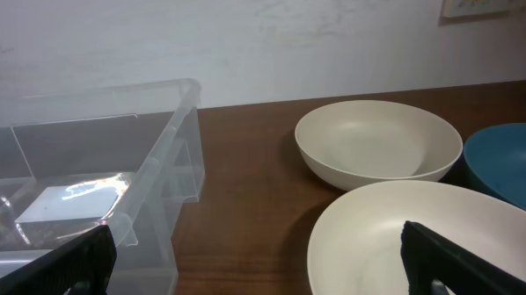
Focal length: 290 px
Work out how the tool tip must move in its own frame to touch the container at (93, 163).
left by 24.4 cm, down by 15.0 cm, forward by 30.7 cm
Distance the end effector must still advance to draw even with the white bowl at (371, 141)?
32.5 cm
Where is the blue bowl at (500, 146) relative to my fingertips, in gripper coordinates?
right by 32.5 cm, down by 9.4 cm, forward by 26.1 cm
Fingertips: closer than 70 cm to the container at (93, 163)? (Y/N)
Y
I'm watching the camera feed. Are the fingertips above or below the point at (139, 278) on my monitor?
above
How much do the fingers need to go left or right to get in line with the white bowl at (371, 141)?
right by 18.4 cm
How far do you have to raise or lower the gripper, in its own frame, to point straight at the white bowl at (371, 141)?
down by 11.9 cm
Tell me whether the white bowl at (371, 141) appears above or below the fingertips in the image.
above
